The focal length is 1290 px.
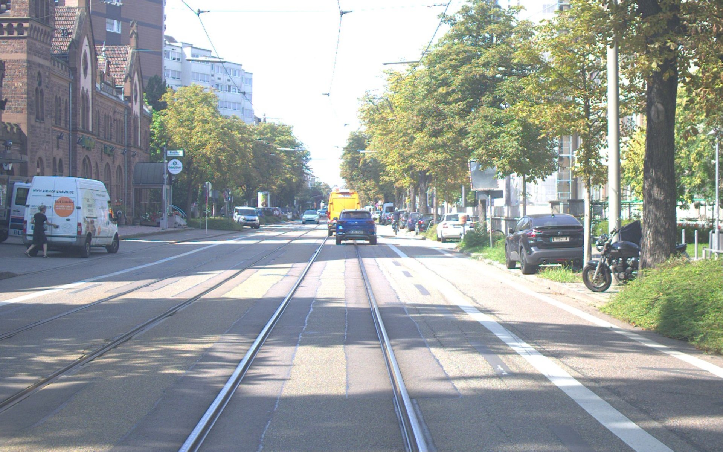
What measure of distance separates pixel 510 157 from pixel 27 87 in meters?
28.6

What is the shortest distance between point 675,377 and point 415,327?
4.98 m

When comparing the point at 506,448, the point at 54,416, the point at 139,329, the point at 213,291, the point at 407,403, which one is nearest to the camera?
the point at 506,448

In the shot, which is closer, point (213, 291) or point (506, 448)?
point (506, 448)

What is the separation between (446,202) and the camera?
7872 centimetres

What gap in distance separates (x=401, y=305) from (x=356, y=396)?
9.48m

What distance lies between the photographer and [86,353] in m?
13.1

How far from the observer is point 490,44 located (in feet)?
166

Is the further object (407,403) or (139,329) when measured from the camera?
(139,329)

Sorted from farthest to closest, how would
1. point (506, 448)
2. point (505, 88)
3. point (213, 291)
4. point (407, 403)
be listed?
point (505, 88) > point (213, 291) > point (407, 403) > point (506, 448)

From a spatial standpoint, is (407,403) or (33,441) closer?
(33,441)

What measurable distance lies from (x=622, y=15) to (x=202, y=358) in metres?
14.8

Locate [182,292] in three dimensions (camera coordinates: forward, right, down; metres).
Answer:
(22.77, -3.12, 1.24)

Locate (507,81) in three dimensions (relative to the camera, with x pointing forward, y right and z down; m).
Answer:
(49.60, 5.71, -5.34)

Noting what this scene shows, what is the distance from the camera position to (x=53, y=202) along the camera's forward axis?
4083 cm

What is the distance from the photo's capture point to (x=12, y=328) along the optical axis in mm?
15873

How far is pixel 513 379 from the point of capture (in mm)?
11315

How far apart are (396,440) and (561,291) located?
17249 mm

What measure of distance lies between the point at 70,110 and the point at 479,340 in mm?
53864

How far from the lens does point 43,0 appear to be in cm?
5949

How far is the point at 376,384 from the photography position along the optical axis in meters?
11.1

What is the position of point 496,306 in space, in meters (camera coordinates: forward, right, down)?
(20.34, 2.16, 1.34)

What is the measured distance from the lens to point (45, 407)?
9.66 m
